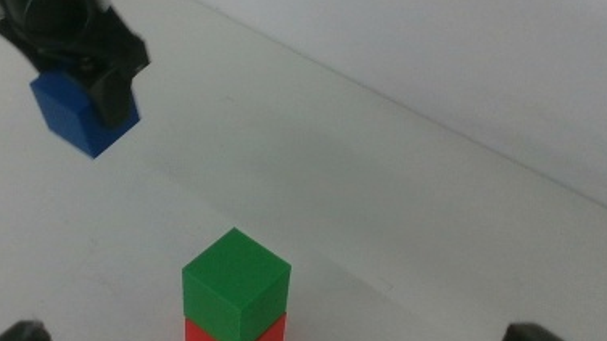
The distance from the camera to the spot at pixel x=2, y=119 is 27 inches.
From the spot at pixel x=358, y=129 to the spot at pixel x=430, y=153 it is 3 inches.
The spot at pixel x=511, y=50 sits 26 inches from the camera.
The estimated depth of the spot at pixel x=430, y=153 from the camera is 29 inches.
